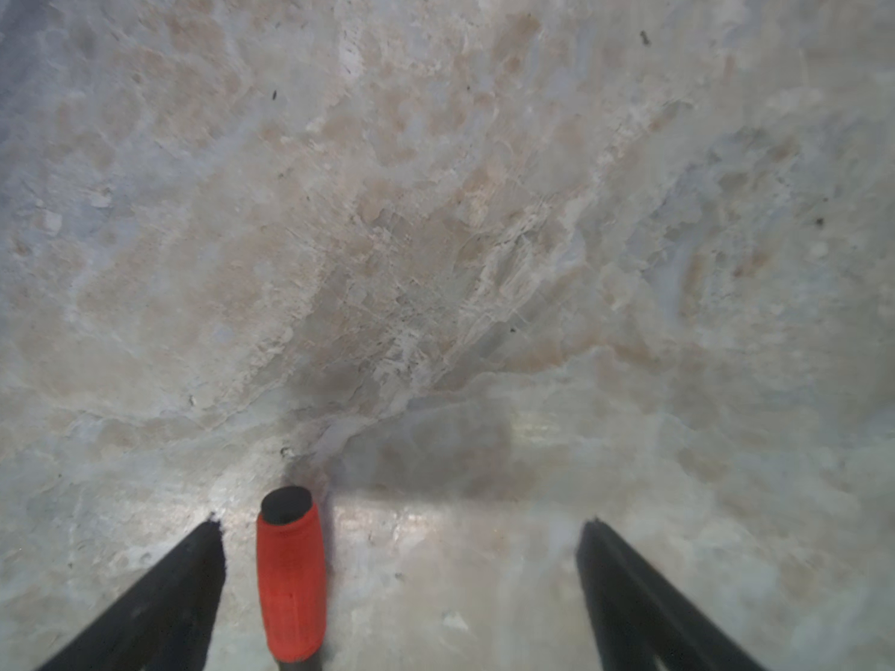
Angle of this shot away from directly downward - 9°
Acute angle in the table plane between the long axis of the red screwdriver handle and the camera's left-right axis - 89°
